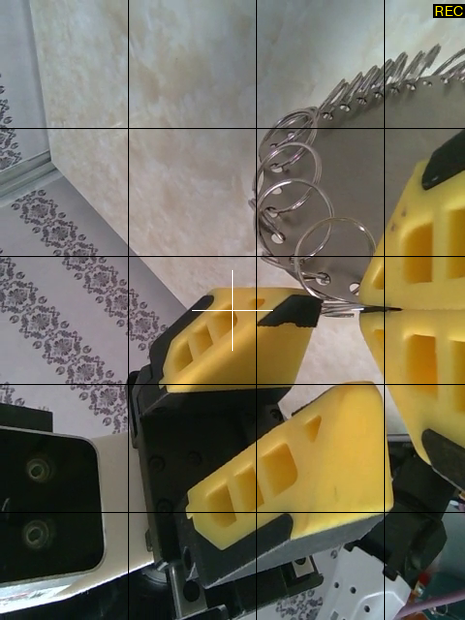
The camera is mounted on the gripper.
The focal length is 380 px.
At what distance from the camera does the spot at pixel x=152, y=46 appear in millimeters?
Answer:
Estimated at 364 mm.
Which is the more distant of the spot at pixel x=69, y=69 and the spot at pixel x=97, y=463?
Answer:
The spot at pixel x=69, y=69 is more distant.
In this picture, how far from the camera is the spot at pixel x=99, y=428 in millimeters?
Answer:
It's 649 mm away.
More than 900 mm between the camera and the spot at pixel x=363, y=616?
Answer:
no
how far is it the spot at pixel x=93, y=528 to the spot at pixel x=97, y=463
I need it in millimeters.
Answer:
About 21 mm.
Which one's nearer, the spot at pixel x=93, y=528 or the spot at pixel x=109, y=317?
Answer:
That would be the spot at pixel x=93, y=528.
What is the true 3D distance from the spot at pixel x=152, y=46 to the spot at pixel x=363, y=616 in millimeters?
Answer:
My estimate is 586 mm.
